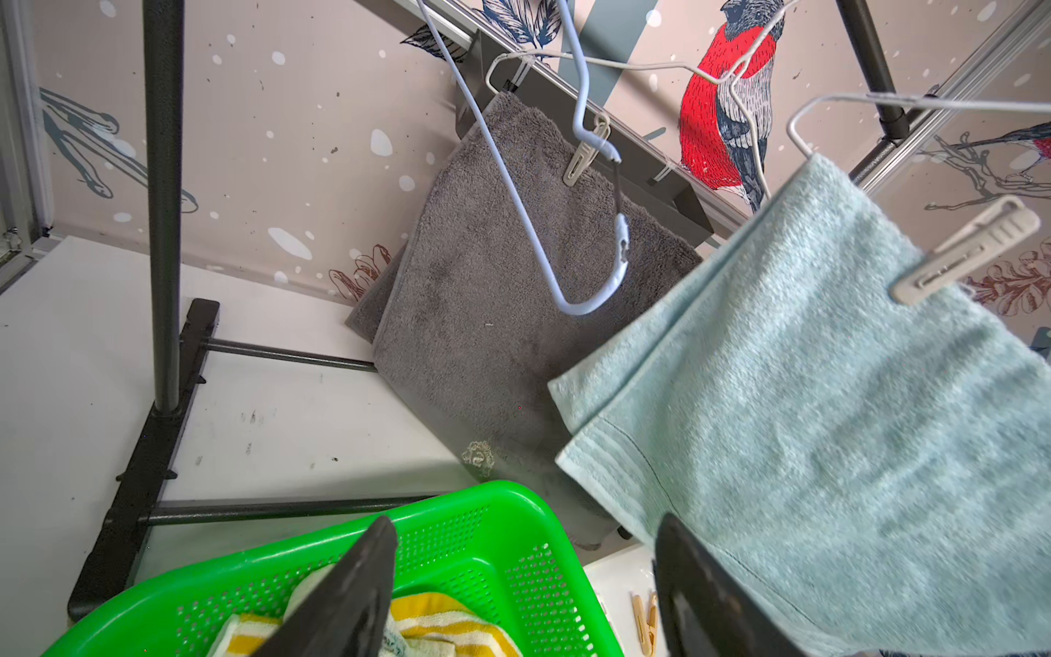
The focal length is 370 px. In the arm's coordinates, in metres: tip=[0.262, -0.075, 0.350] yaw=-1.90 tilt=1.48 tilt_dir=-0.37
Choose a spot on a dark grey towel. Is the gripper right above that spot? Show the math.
Dark grey towel: pixel (472, 338)
Where the gripper would land: below the image
Error right in the image ≈ 0.026 m
Error up in the image ≈ 0.313 m
Image right, in the arm's axes = (cos(yaw), sin(yaw)) = (cos(-1.90), sin(-1.90)) = (-0.323, -0.946)
Image up, in the arm's axes = (-sin(yaw), cos(yaw)) = (0.946, -0.323)
Move = error right · image right + error up · image up = 0.026 · (-0.323, -0.946) + 0.313 · (0.946, -0.323) = (0.288, -0.126) m
Target = tip + move = (0.262, -0.075) + (0.288, -0.126) = (0.550, -0.201) m
Distance to move = √(0.288² + (-0.126)²) = 0.314 m
Lined up (within 0.02 m)? 0.314 ≥ 0.02, so no
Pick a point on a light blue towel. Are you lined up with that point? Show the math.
Light blue towel: pixel (830, 422)
Where the gripper would land: below the image
Error right in the image ≈ 0.233 m
Error up in the image ≈ 0.127 m
Image right, in the arm's axes = (cos(yaw), sin(yaw)) = (cos(-1.90), sin(-1.90)) = (-0.323, -0.946)
Image up, in the arm's axes = (-sin(yaw), cos(yaw)) = (0.946, -0.323)
Move = error right · image right + error up · image up = 0.233 · (-0.323, -0.946) + 0.127 · (0.946, -0.323) = (0.045, -0.261) m
Target = tip + move = (0.262, -0.075) + (0.045, -0.261) = (0.307, -0.336) m
Distance to move = √(0.045² + (-0.261)²) = 0.265 m
Lined up (within 0.02 m)? 0.265 ≥ 0.02, so no
